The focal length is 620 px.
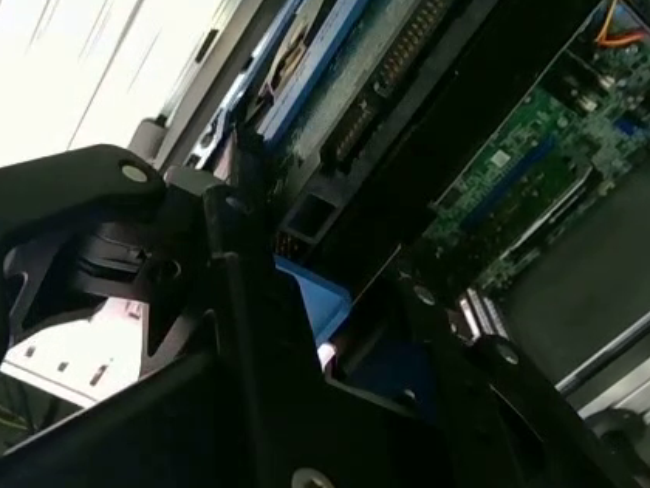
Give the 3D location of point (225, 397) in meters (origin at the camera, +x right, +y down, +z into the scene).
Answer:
(-0.013, 0.020, 0.079)

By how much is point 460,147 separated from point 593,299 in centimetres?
43.3

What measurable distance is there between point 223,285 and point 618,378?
0.446m

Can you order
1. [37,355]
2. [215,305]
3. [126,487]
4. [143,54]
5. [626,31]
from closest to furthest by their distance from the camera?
[126,487]
[215,305]
[626,31]
[143,54]
[37,355]

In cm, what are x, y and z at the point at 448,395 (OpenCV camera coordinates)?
(1.9, 2.3, 9.8)

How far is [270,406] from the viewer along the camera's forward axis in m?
0.075

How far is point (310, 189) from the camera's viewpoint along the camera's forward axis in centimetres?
12.1

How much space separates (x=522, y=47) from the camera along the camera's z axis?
107 millimetres

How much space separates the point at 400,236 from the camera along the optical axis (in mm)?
125

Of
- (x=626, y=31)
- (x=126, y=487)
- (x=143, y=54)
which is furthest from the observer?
(x=143, y=54)

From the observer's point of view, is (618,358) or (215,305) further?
(618,358)

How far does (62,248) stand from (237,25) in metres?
0.415

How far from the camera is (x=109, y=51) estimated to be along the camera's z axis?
0.484 meters

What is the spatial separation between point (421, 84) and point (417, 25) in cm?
1.0

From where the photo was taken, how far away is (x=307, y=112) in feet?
0.456

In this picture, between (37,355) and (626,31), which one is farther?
(37,355)

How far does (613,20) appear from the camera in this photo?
45.2 cm

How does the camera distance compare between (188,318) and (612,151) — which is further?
(612,151)

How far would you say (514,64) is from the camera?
108mm

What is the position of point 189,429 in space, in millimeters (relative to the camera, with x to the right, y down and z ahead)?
(-16, 23, 74)

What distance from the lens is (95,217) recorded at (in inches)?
3.81

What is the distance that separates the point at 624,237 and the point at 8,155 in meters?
0.532
